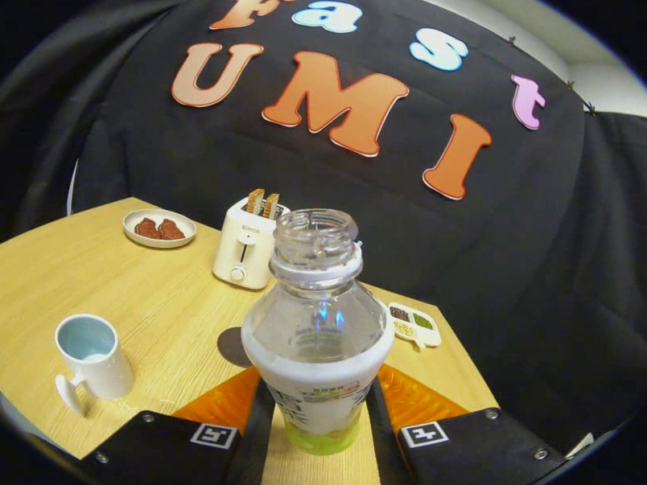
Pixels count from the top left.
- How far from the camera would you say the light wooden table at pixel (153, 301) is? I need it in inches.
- Approx. 14.5 in.
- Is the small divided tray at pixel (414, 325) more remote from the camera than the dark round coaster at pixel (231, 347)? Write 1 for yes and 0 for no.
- 1
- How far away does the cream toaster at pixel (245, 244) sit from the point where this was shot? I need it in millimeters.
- Approx. 480 mm.
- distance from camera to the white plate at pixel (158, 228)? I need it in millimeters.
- Approx. 595 mm.
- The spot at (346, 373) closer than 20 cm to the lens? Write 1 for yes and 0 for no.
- 1
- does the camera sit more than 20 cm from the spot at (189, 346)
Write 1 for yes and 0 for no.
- 1
